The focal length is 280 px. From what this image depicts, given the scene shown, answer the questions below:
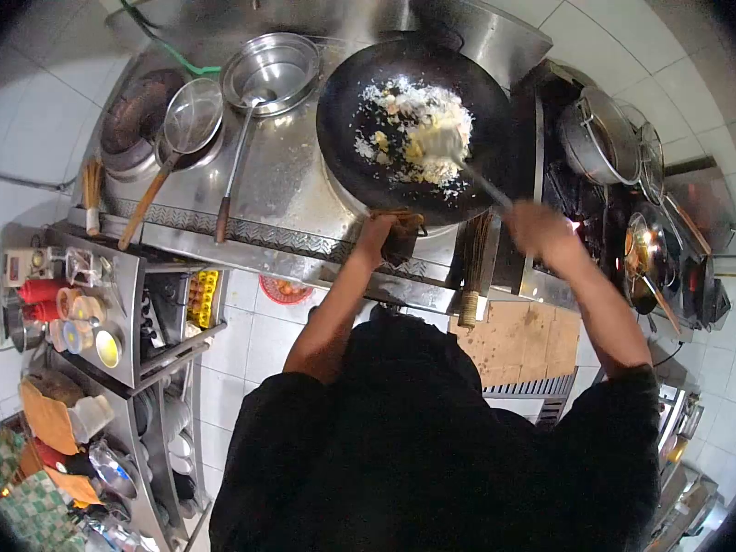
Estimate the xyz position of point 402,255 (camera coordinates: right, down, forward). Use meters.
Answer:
(0.065, -0.038, 0.529)

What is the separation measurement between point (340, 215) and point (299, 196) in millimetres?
116

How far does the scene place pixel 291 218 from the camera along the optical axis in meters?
0.690

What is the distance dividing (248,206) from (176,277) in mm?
485

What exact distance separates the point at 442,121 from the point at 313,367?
2.074ft

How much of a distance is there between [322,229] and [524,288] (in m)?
0.542

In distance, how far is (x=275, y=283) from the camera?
48.29 inches

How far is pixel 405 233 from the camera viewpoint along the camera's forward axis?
0.506m

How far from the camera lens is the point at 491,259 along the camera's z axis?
700 mm

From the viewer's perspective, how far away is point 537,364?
4.817ft

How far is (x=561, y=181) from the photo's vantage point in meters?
0.635

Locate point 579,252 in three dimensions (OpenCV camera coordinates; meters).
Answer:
(0.260, -0.030, 0.275)

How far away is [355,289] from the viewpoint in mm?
457

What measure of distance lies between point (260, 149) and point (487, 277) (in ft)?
2.271

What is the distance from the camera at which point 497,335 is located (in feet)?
4.763

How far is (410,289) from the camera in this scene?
2.248 ft

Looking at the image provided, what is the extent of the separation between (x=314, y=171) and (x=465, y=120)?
1.349ft

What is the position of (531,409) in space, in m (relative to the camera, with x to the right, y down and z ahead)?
(1.055, 0.855, 1.454)
